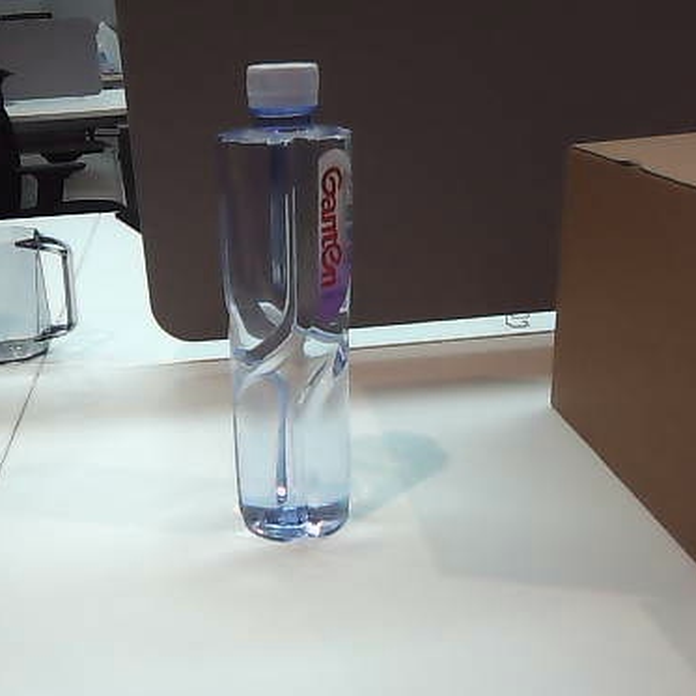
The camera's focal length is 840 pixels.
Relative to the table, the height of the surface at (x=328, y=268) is 146 mm.
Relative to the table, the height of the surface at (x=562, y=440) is 0 mm.
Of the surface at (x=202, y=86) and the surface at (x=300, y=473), the surface at (x=202, y=86) is higher.
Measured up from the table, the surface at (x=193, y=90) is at 211 mm.
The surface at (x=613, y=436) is 22 mm above the table.
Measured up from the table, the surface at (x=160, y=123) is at 191 mm.
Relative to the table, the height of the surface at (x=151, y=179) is 152 mm.
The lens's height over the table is 246 mm.
